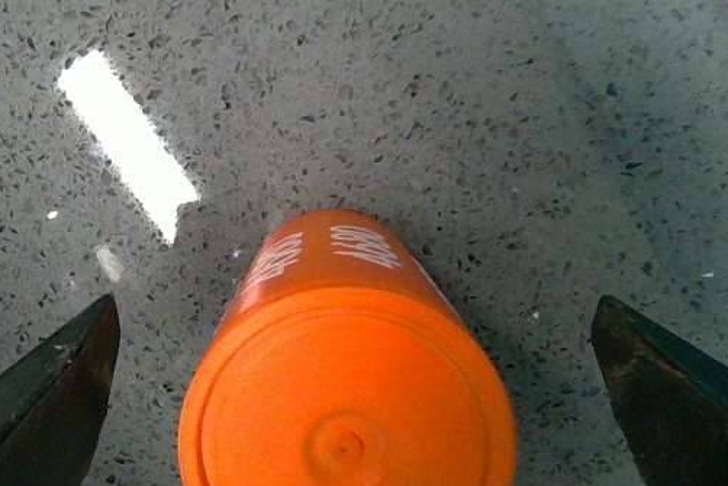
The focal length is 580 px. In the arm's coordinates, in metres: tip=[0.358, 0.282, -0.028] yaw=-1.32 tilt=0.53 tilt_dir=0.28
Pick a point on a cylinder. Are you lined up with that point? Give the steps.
Cylinder: pixel (347, 405)
Going straight down, the gripper lands at: (341, 310)
Offset right in the image ~ -0.001 m
Offset up in the image ~ -0.006 m
Image right, in the arm's axes = (cos(yaw), sin(yaw)) = (cos(-1.32), sin(-1.32)) = (0.248, -0.969)
Image up, in the arm's axes = (-sin(yaw), cos(yaw)) = (0.969, 0.248)
Move = offset right * image right + offset up * image up = -0.001 * (0.248, -0.969) + (-0.006) * (0.969, 0.248) = (-0.006, -0.001) m
New position = tip + move = (0.358, 0.282) + (-0.006, -0.001) = (0.352, 0.281) m
Length of the move = sqrt((-0.006)**2 + (-0.001)**2) = 0.006 m
Lined up (within 0.02 m)? 0.006 < 0.02, so yes
